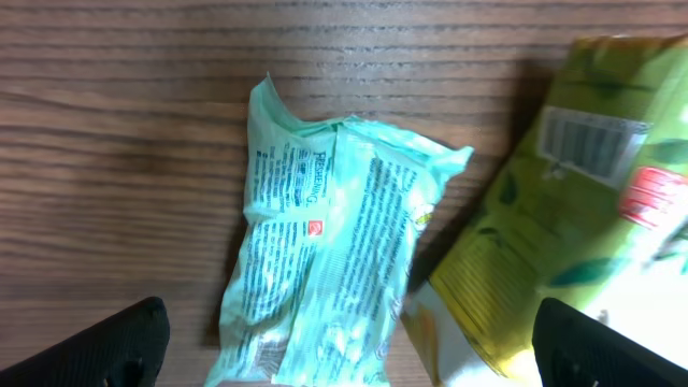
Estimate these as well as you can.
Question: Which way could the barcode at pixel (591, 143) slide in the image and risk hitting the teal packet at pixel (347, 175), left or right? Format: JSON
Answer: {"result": "left"}

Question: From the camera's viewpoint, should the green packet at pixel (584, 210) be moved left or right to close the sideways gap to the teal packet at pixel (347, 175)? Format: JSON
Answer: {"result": "left"}

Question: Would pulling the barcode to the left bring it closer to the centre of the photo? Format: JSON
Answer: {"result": "yes"}

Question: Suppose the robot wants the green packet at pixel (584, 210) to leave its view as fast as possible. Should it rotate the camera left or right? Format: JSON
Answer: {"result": "left"}

